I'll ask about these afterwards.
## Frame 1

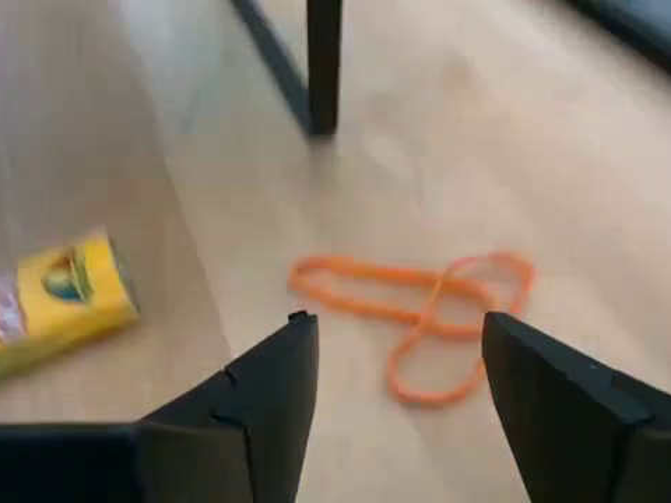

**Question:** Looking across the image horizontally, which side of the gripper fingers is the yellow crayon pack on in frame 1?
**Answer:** left

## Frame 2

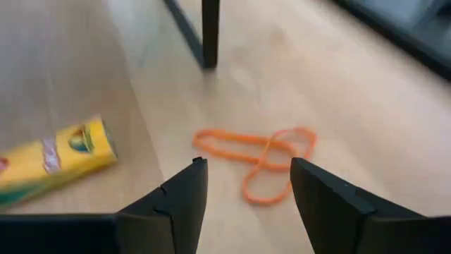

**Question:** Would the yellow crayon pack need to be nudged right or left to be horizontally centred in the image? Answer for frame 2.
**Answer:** right

